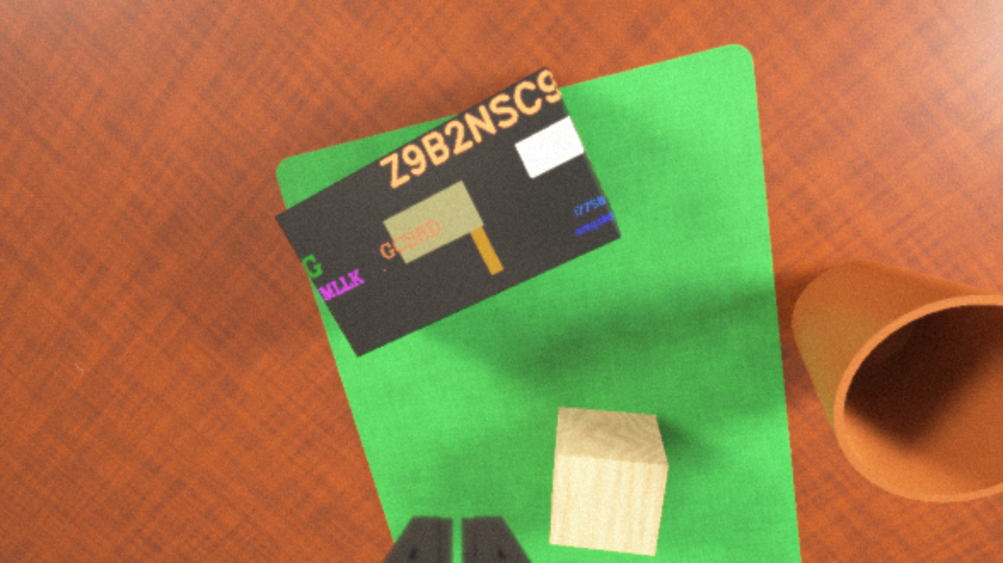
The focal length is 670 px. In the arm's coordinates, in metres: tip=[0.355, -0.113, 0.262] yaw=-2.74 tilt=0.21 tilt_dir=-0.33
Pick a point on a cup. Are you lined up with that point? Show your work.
Cup: at (911, 379)
Spot straight below the gripper: (522, 271)
Gap right in the picture ~ 0.164 m
Gap up in the picture ~ -0.049 m
Picture right, in the arm's axes = (cos(yaw), sin(yaw)) = (cos(-2.74), sin(-2.74)) = (-0.920, -0.391)
Picture up, in the arm's axes = (-sin(yaw), cos(yaw)) = (0.391, -0.920)
Move = gap right * picture right + gap up * picture up = 0.164 * (-0.920, -0.391) + (-0.049) * (0.391, -0.920) = (-0.170, -0.019) m
New position = tip + move = (0.355, -0.113) + (-0.170, -0.019) = (0.185, -0.132) m
Length of the move = sqrt((-0.170)**2 + (-0.019)**2) = 0.171 m
Lined up (within 0.02 m)? 0.171 >= 0.02, so no
